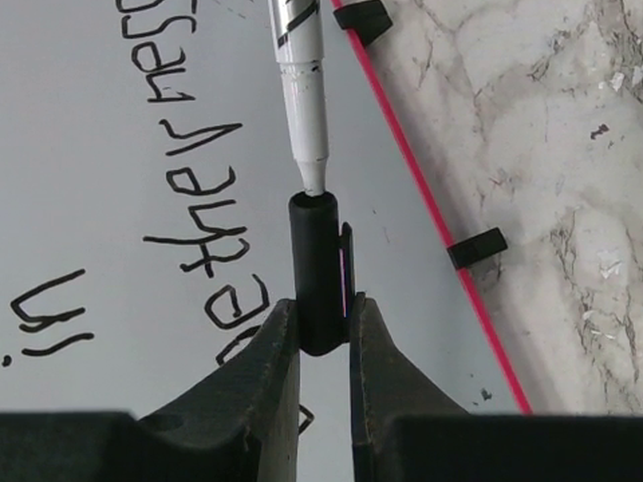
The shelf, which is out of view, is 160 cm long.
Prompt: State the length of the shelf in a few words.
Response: 160 cm

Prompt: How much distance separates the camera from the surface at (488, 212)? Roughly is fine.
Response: Approximately 324 mm.

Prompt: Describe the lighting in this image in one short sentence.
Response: The scene is lit by soft, fairly even light.

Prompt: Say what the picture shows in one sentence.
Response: A dark gripper holds the black cap of a white marker above a whiteboard with black handwriting and a pink edge, lying on a marbled surface.

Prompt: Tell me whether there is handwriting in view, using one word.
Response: Yes

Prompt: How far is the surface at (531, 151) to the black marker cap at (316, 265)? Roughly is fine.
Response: Around 218 mm.

